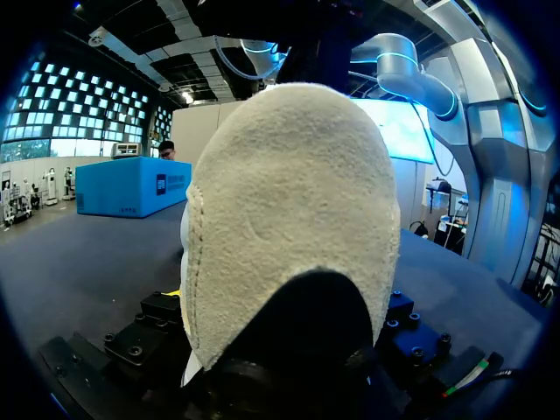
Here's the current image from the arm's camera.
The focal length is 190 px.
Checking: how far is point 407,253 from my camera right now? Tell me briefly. Maybe 24.7 cm.
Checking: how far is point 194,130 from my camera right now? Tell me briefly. Maybe 221.1 cm.
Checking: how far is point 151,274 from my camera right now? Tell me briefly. Maybe 15.2 cm.
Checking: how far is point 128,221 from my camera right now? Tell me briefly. Maybe 30.6 cm.
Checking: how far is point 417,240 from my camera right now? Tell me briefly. Maybe 31.5 cm.
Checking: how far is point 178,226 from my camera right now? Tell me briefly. Maybe 32.3 cm.
